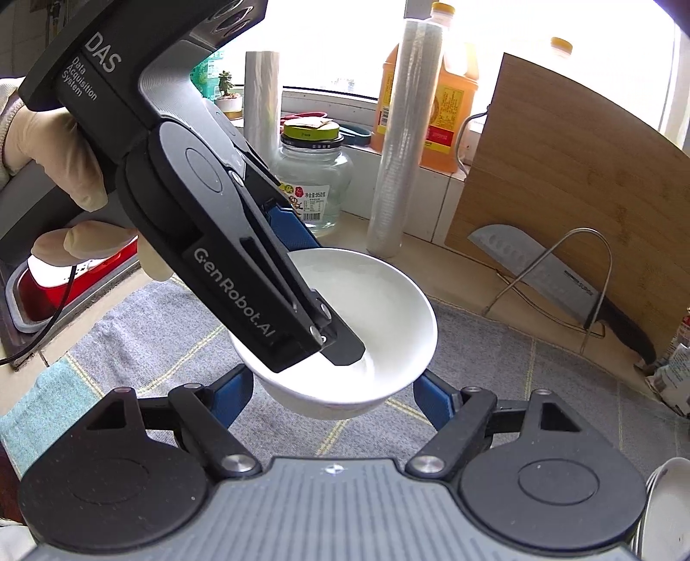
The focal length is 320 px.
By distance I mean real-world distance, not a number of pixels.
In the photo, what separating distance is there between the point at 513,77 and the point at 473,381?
331 millimetres

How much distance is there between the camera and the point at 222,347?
278 millimetres

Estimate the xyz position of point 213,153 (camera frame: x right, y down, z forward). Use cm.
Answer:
(-4.2, -4.9, 9.8)

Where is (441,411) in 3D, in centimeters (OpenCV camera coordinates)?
(3.7, 4.0, 10.1)

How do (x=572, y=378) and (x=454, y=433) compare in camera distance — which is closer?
(x=454, y=433)

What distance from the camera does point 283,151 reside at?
37.7 centimetres

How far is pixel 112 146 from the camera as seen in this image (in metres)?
0.070

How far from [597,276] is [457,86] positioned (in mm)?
284

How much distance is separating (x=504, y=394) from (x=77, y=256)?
1.109ft

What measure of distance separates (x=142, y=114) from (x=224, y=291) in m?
0.057

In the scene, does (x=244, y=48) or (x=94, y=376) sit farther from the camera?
(x=244, y=48)

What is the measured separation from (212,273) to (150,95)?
58 mm

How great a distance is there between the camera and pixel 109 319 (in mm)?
276

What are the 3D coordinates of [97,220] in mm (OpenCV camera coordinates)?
(-103, -33, 109)

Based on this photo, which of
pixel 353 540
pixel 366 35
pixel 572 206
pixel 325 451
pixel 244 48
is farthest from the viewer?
pixel 244 48

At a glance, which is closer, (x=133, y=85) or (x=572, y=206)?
(x=133, y=85)

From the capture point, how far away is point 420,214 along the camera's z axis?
43.9cm

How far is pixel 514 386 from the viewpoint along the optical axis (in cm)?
27.5

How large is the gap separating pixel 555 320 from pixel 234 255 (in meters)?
0.411

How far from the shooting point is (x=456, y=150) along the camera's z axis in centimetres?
37.4

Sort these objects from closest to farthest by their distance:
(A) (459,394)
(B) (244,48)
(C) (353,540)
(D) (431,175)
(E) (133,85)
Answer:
(C) (353,540)
(E) (133,85)
(A) (459,394)
(D) (431,175)
(B) (244,48)

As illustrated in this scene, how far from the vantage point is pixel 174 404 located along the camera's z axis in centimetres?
7.8

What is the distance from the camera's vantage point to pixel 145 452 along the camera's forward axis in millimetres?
53
